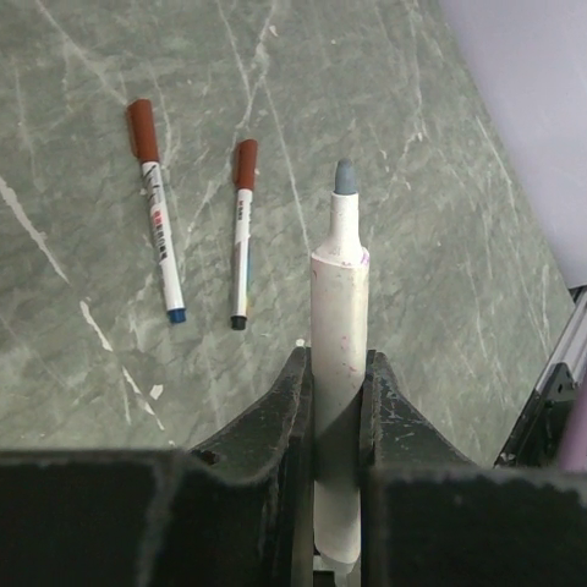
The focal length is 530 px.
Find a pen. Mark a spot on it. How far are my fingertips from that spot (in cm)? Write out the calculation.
Where the fingertips would meet: pixel (347, 359), depth: about 14.9 cm
Pen: pixel (142, 115), depth: about 32.5 cm
Forward = object depth - fingertip depth = 32.5 - 14.9 = 17.6 cm
Right of the fingertips: about -13.4 cm
Down from the fingertips: about -13.0 cm
Straight-line distance = sqrt(forward^2 + right^2 + down^2) = sqrt(17.6^2 + (-13.4)^2 + (-13.0)^2) = 25.7 cm
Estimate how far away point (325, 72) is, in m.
0.482
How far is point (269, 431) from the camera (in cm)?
8.8
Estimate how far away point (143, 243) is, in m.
0.315
